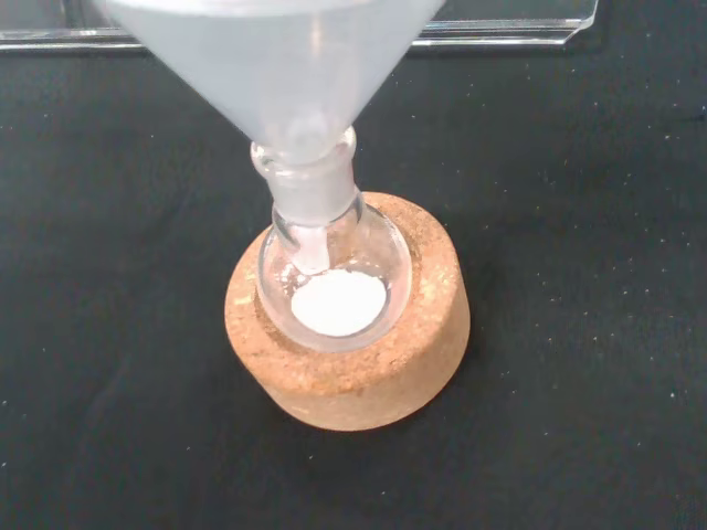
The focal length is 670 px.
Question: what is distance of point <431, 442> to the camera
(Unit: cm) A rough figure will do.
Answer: 21 cm.

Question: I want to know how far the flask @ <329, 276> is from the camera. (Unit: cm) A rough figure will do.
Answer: 20 cm.

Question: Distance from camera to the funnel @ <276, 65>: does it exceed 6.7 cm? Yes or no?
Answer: Yes.

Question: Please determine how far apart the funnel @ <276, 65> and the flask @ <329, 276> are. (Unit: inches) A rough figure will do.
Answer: 4 in.

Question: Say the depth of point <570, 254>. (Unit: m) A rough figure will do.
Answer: 0.24 m.

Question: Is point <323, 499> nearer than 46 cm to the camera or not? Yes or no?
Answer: Yes.

